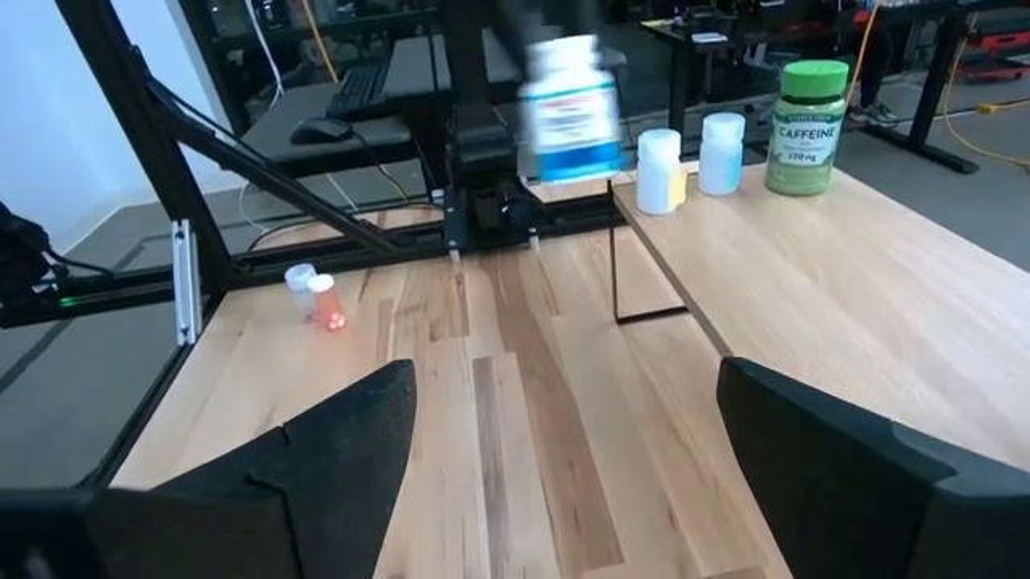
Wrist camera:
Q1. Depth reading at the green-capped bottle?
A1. 37.9 centimetres

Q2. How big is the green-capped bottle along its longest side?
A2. 10.0 centimetres

